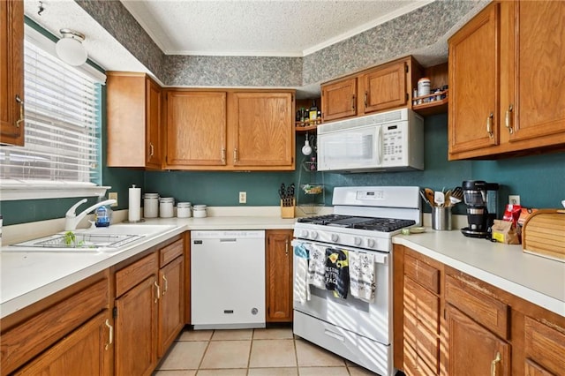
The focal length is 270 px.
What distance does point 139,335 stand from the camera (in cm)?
148

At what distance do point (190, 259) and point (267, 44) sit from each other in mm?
1920

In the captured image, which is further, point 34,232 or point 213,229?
point 213,229

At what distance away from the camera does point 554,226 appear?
1078 millimetres

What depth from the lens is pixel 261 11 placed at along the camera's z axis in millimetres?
1882

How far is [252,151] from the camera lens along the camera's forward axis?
2502 mm

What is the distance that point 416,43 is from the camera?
182cm

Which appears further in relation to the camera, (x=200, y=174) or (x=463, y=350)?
(x=200, y=174)

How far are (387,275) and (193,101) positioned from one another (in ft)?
7.04

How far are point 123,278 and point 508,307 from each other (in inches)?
62.0

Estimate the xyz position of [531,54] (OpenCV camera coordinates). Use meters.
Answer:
(1.06, -0.57, 1.15)

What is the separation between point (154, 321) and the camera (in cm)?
166

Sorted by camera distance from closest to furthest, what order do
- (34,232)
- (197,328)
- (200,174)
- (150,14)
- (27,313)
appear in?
(27,313), (34,232), (150,14), (197,328), (200,174)

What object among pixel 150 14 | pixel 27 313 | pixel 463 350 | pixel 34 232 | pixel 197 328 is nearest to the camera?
pixel 27 313

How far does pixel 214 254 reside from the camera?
2195mm

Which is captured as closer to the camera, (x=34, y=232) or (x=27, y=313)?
(x=27, y=313)

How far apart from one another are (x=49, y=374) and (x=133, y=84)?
1.99m

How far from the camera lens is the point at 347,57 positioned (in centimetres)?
215

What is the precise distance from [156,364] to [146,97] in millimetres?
1944

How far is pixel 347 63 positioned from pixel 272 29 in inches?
25.4

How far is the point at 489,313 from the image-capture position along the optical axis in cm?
98

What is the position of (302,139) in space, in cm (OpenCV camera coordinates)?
(20, -50, 278)

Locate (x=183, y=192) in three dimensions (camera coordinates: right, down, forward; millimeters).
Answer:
(-1022, 50, 2773)
